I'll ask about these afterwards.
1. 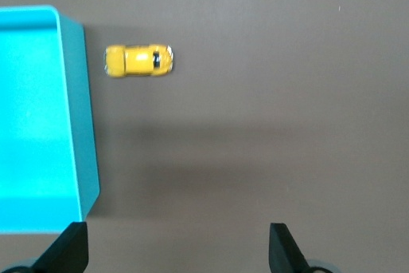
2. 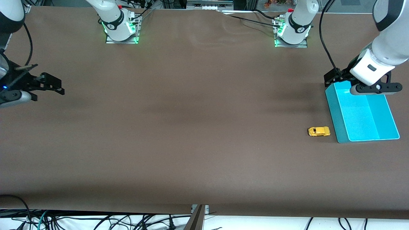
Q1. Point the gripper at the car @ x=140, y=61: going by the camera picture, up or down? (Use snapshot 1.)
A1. Camera frame says up.

